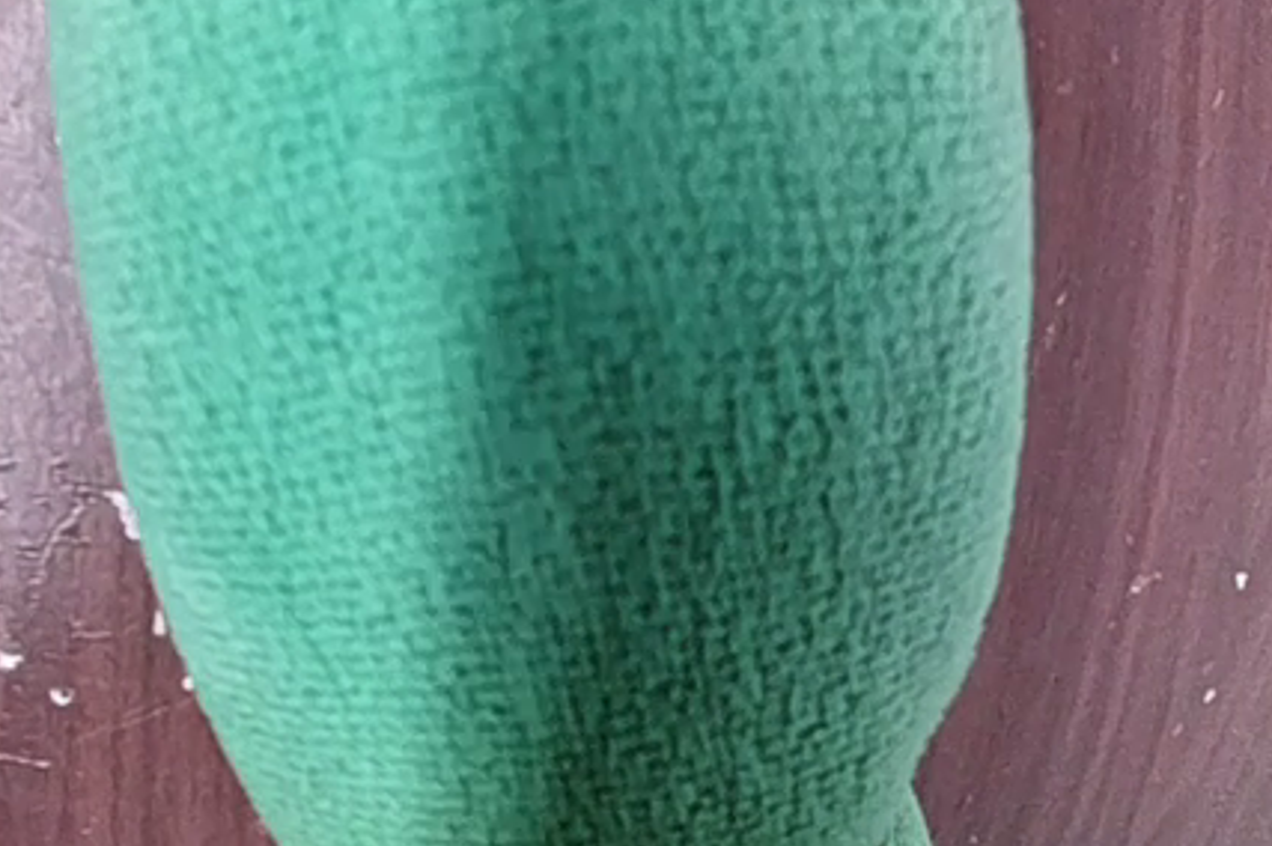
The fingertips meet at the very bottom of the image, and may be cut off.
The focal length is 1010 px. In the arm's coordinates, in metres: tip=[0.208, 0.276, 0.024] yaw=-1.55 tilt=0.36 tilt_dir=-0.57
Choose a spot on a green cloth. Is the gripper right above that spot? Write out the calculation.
Green cloth: at (540, 70)
Where the gripper would land: (564, 730)
Gap right in the image ≈ -0.010 m
Gap up in the image ≈ 0.069 m
Image right, in the arm's axes = (cos(yaw), sin(yaw)) = (cos(-1.55), sin(-1.55)) = (0.021, -1.000)
Image up, in the arm's axes = (-sin(yaw), cos(yaw)) = (1.000, 0.021)
Move = gap right × image right + gap up × image up = -0.010 × (0.021, -1.000) + 0.069 × (1.000, 0.021) = (0.069, 0.011) m
Goal = tip + move = (0.208, 0.276) + (0.069, 0.011) = (0.277, 0.287) m
Distance to move = √(0.069² + 0.011²) = 0.070 m
Lined up (within 0.02 m)? 0.070 ≥ 0.02, so no
